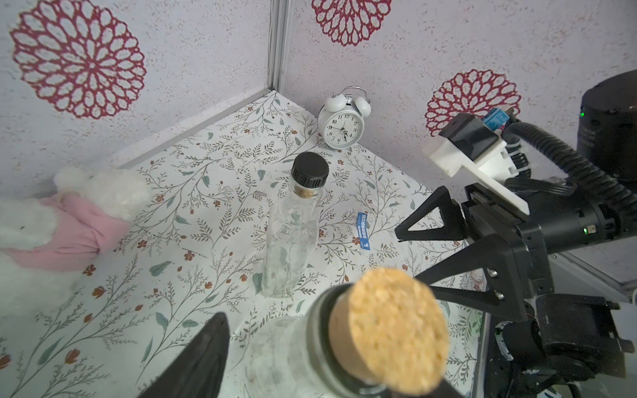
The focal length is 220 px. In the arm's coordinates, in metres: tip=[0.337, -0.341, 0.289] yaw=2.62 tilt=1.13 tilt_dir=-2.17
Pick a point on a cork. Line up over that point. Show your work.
Cork: pixel (389, 327)
Going straight down, the gripper lands at: (271, 362)
Error right in the picture: about 0.012 m
Error up in the picture: about -0.011 m (measured in the arm's xy plane; from this camera angle, the point appears above the landing spot)
Picture right, in the arm's axes = (cos(yaw), sin(yaw)) = (cos(2.62), sin(2.62)) = (-0.867, 0.498)
Picture up, in the arm's axes = (-sin(yaw), cos(yaw)) = (-0.498, -0.867)
Move = error right * picture right + error up * picture up = 0.012 * (-0.867, 0.498) + (-0.011) * (-0.498, -0.867) = (-0.005, 0.016) m
Target = tip + move = (0.337, -0.341) + (-0.005, 0.016) = (0.332, -0.325) m
Length of the move = sqrt((-0.005)^2 + 0.016^2) = 0.017 m
Lined up already (within 0.02 m)? 0.017 < 0.02, so yes
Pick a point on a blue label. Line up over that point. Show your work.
Blue label: pixel (363, 230)
Going straight down, the gripper lands at: (271, 362)
Error right in the picture: about 0.170 m
Error up in the picture: about 0.213 m
Picture right, in the arm's axes = (cos(yaw), sin(yaw)) = (cos(2.62), sin(2.62)) = (-0.867, 0.498)
Picture up, in the arm's axes = (-sin(yaw), cos(yaw)) = (-0.498, -0.867)
Move = error right * picture right + error up * picture up = 0.170 * (-0.867, 0.498) + 0.213 * (-0.498, -0.867) = (-0.253, -0.100) m
Target = tip + move = (0.337, -0.341) + (-0.253, -0.100) = (0.084, -0.441) m
Length of the move = sqrt((-0.253)^2 + (-0.100)^2) = 0.272 m
Lined up already (within 0.02 m)? 0.272 >= 0.02, so no
